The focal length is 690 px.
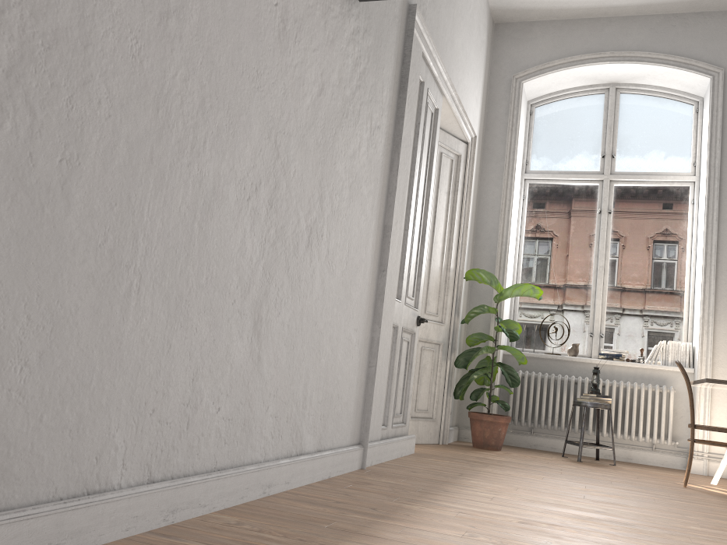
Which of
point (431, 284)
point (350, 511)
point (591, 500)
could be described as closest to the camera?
point (350, 511)

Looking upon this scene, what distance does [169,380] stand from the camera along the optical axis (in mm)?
2225

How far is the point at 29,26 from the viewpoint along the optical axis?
5.31 feet

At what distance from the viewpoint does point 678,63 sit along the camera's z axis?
6.77 meters

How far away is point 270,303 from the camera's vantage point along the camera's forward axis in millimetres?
2867

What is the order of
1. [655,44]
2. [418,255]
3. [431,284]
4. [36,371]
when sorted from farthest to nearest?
[655,44] → [431,284] → [418,255] → [36,371]

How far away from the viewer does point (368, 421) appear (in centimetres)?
407

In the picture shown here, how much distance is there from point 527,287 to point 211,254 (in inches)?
176

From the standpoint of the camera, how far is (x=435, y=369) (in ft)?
20.2

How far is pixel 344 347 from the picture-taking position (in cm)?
371

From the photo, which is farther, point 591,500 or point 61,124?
point 591,500

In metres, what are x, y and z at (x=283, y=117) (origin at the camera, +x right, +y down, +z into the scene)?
(-0.33, -0.64, 2.87)

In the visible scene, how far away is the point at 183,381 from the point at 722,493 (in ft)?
13.8

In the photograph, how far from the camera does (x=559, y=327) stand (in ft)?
23.6

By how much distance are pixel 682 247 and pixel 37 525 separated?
21.9ft

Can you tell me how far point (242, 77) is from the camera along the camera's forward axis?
2542mm

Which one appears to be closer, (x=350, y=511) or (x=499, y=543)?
(x=499, y=543)

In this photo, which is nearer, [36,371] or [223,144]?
[36,371]

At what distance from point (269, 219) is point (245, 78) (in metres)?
0.57

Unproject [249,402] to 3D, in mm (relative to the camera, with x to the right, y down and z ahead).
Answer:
(-451, 518, 2745)

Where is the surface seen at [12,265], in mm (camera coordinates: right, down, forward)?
(-815, -17, 1614)

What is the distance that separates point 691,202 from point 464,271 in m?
2.44

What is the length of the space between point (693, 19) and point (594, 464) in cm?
443
